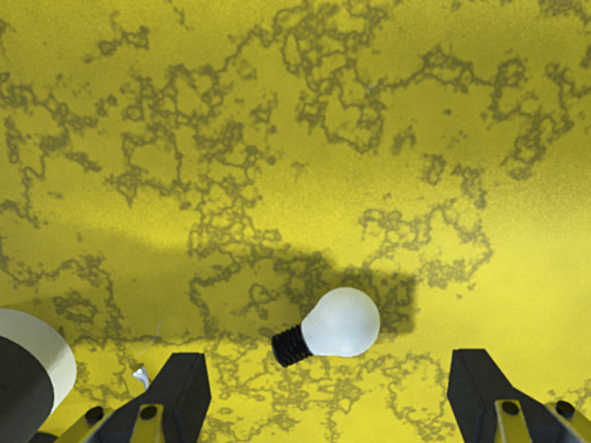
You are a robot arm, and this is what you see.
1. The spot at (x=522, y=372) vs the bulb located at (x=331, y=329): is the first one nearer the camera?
No
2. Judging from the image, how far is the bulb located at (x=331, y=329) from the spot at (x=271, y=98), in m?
Just about 0.085m.
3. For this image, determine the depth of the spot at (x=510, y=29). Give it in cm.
12.3cm or so.
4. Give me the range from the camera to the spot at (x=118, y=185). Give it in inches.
5.9in, roughly.
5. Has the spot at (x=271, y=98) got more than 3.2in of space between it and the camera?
Yes
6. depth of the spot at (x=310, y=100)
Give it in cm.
Roughly 13.5cm from the viewpoint.
